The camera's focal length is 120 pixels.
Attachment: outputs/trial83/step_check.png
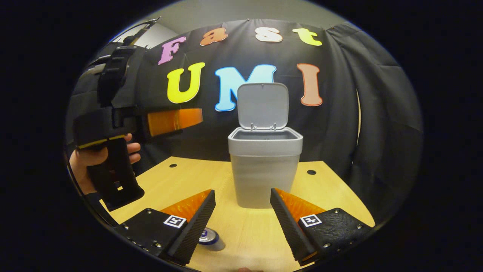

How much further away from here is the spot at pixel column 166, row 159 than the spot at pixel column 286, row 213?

65.9 centimetres.

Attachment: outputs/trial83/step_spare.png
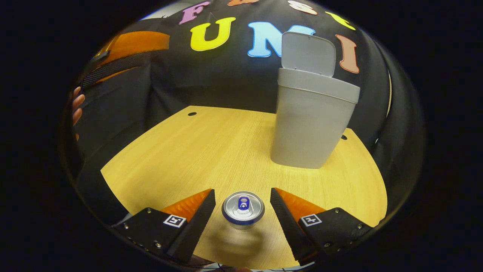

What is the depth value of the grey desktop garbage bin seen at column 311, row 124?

22.9 centimetres.

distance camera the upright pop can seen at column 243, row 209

13.1 centimetres.

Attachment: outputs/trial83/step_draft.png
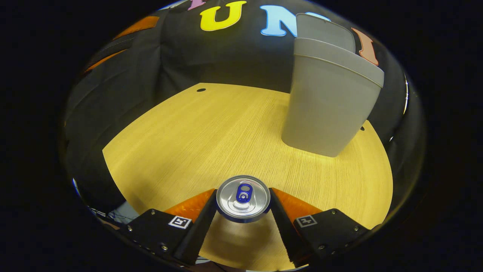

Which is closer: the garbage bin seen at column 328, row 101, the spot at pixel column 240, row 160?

The garbage bin seen at column 328, row 101.

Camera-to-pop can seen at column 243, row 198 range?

11.5 centimetres.

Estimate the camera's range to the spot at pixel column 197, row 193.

19.6 centimetres.

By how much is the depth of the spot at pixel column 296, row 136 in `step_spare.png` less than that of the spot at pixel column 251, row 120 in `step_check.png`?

18.6 centimetres.

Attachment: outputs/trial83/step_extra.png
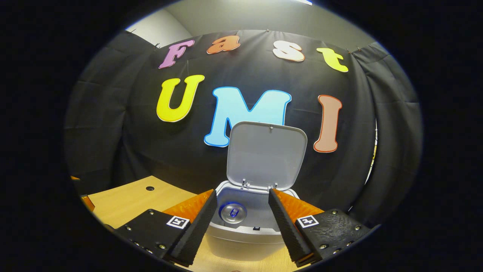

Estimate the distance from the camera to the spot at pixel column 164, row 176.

61.7 centimetres.

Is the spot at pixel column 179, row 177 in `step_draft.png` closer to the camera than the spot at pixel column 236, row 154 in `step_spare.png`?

Yes.

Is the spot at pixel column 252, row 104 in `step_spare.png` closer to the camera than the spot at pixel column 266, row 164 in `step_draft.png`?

No.

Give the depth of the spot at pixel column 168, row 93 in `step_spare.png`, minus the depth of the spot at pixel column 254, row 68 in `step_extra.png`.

20.3 centimetres.

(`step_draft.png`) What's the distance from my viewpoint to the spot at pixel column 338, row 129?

19.6 centimetres.

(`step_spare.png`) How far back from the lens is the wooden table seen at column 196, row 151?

36.7 centimetres.

